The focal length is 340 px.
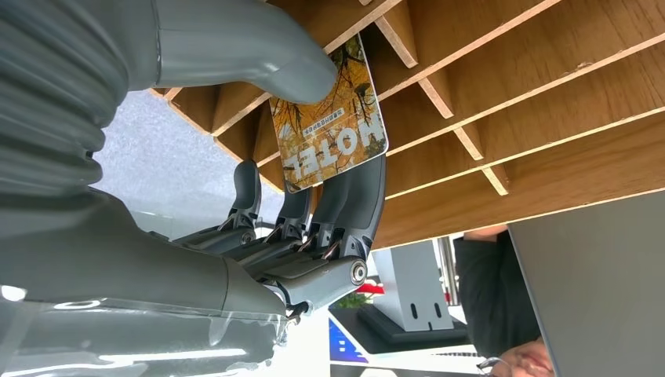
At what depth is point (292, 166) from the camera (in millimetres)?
154

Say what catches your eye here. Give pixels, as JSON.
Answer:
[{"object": "wooden card holder", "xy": [550, 110]}, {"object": "yellow-orange card", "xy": [329, 126]}]
